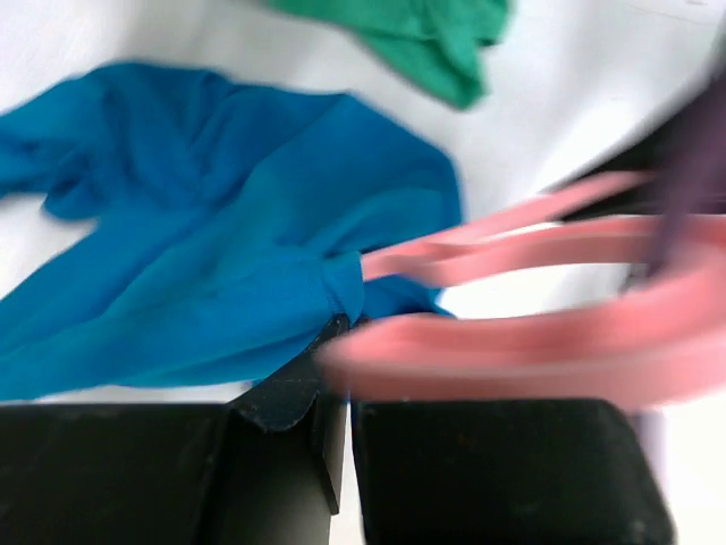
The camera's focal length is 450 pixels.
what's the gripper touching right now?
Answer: a piece of blue fabric
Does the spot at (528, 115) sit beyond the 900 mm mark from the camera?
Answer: No
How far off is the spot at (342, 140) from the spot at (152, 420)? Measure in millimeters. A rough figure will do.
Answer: ~361 mm
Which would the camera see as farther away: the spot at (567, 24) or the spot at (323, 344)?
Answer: The spot at (567, 24)
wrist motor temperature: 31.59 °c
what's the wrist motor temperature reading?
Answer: the wrist motor is at 31.59 °c.
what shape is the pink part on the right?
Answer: a curved loop
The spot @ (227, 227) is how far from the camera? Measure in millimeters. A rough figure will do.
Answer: ~349 mm
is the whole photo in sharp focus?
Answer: no, the right side is blurry
